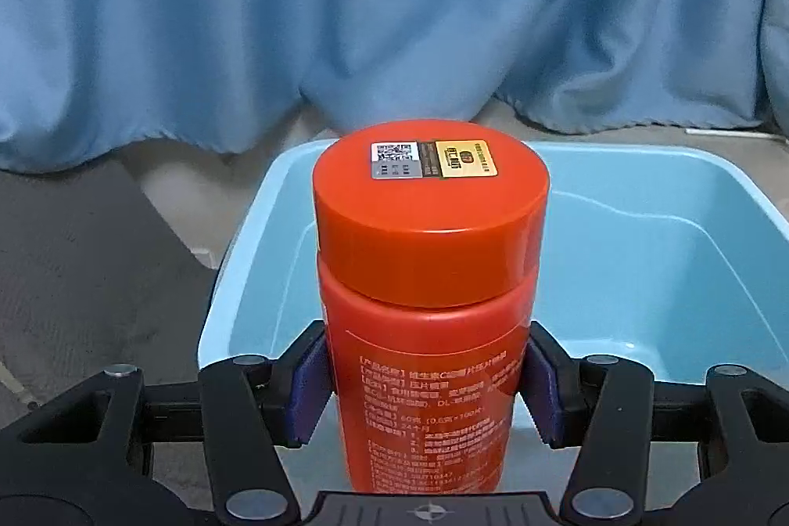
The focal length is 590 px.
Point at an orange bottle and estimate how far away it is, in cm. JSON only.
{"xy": [428, 211], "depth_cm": 9.5}
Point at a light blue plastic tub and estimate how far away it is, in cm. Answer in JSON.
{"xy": [667, 264], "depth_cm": 41.1}
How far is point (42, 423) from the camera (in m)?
0.07
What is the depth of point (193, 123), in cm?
83.1
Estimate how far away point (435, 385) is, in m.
0.11
